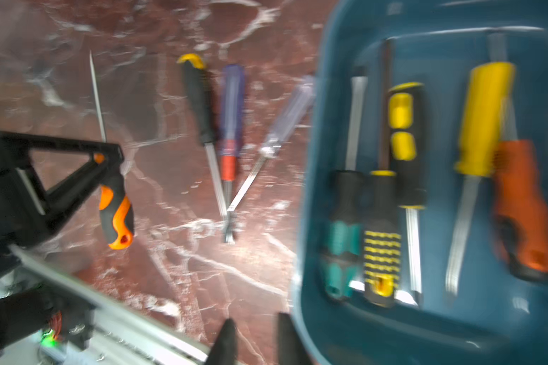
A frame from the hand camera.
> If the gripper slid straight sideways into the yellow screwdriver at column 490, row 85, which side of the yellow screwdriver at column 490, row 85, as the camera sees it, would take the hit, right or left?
left
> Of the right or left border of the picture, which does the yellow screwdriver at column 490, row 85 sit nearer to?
right
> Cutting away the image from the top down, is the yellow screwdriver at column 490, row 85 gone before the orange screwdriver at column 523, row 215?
yes
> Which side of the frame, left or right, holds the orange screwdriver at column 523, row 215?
right
